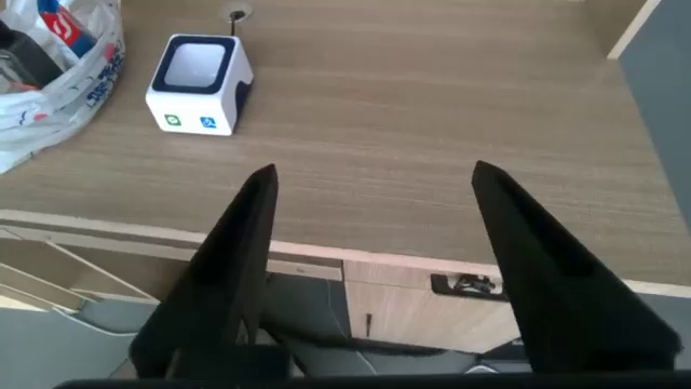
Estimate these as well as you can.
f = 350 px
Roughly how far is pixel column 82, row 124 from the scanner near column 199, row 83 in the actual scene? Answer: 0.178 m
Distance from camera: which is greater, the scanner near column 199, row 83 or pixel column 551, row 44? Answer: pixel column 551, row 44
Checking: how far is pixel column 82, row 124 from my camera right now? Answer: 0.458 m
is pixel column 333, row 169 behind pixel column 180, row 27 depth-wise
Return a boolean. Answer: false
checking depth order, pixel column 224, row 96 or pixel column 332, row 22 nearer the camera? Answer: pixel column 224, row 96
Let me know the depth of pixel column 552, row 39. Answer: 0.555 m
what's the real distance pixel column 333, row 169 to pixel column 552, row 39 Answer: 0.427 m
